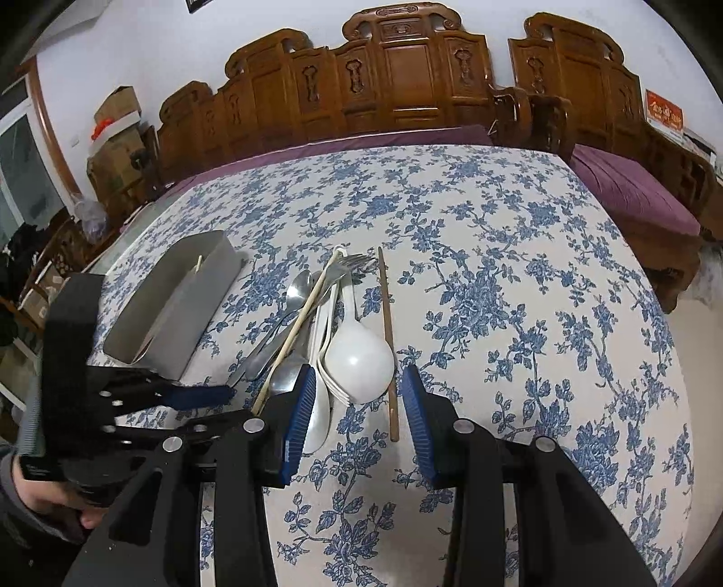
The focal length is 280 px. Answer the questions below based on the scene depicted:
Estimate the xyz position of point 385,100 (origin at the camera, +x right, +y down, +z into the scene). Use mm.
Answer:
(113, -896, 974)

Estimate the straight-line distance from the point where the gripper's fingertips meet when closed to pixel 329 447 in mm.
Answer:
86

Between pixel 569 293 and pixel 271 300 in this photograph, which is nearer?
pixel 569 293

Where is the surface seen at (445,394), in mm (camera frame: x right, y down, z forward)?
(62, 66, 189)

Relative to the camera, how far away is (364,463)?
0.167 metres

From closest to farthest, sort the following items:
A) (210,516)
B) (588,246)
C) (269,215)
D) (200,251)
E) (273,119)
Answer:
(210,516), (588,246), (200,251), (269,215), (273,119)

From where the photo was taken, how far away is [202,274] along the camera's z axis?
10.94 inches

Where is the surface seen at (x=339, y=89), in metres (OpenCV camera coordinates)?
(-0.095, -0.987, 0.994)

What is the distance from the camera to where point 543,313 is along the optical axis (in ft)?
0.697

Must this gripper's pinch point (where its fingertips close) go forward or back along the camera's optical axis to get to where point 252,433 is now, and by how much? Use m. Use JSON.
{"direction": "back", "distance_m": 0.058}

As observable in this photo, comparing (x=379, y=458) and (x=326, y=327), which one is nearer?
(x=379, y=458)

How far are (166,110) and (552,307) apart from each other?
2.265 metres

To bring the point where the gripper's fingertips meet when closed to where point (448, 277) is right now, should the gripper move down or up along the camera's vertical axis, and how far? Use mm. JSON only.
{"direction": "up", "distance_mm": 63}

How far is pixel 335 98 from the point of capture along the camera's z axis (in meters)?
1.023

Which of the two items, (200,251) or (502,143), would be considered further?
(502,143)

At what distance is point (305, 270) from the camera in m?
0.296

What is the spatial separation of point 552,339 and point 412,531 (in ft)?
0.603

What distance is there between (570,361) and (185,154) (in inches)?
83.19

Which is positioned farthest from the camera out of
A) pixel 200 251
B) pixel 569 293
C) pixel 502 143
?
pixel 502 143

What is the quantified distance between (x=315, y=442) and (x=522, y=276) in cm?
24.2

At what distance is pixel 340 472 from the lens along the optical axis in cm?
16.6

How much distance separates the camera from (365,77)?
932mm

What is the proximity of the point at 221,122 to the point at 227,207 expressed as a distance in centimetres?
122.5

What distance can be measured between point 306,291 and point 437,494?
0.218 meters

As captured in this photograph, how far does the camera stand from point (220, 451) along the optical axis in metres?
0.062

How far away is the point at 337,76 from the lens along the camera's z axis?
0.956m

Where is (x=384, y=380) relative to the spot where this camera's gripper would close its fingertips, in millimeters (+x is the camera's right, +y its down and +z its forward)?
(17, 19, 69)
